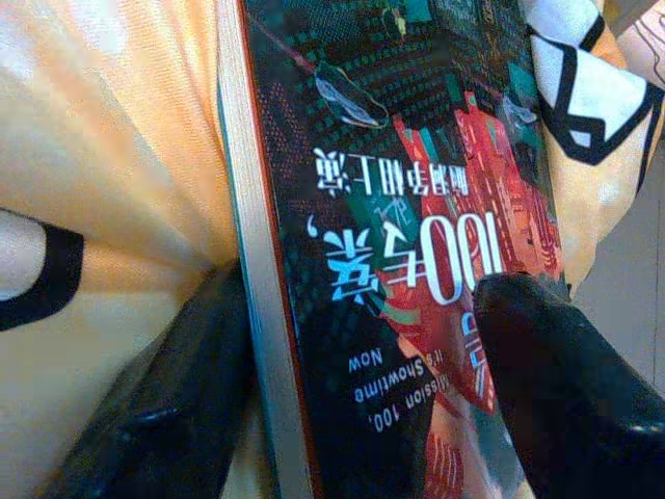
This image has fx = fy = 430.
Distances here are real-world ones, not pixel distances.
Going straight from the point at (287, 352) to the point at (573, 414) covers 2 inches.
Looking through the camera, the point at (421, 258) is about 4 inches away.
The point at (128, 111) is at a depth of 3 inches.
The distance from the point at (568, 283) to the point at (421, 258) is 5 inches.
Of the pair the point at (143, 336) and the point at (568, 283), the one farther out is the point at (568, 283).
